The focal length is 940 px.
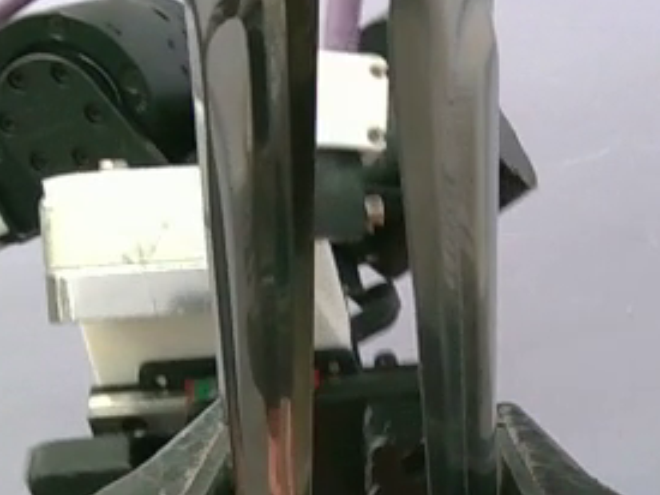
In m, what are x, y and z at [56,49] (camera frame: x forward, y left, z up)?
(0.271, 0.076, 0.055)

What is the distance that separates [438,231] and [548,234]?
2.169ft

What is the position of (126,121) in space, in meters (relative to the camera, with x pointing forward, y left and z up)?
(0.269, 0.057, 0.035)

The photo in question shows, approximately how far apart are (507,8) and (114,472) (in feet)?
1.819

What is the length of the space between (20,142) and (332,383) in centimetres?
12.6

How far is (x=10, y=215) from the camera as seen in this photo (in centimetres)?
29.3

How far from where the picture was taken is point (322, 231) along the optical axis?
26.6 cm

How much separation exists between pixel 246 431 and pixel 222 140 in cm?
3.1

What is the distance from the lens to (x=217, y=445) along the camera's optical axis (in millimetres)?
119

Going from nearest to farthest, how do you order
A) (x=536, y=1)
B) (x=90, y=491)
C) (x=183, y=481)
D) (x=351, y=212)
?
1. (x=183, y=481)
2. (x=90, y=491)
3. (x=351, y=212)
4. (x=536, y=1)

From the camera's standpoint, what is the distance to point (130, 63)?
0.881ft

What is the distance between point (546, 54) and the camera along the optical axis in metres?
0.696

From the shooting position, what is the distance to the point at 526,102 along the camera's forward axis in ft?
2.305

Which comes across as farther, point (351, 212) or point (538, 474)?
point (351, 212)

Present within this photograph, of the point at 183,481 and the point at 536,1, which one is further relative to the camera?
the point at 536,1

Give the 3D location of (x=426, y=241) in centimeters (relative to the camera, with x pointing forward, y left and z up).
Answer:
(9.0, -0.9, 0.1)

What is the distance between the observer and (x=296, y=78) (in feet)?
0.304

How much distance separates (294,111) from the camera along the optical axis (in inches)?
3.67

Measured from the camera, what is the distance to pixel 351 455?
222 mm

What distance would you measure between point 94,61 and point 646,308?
1.948ft

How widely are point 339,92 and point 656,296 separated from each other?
1.842ft

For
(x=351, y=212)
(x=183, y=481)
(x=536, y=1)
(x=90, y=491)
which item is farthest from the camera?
(x=536, y=1)
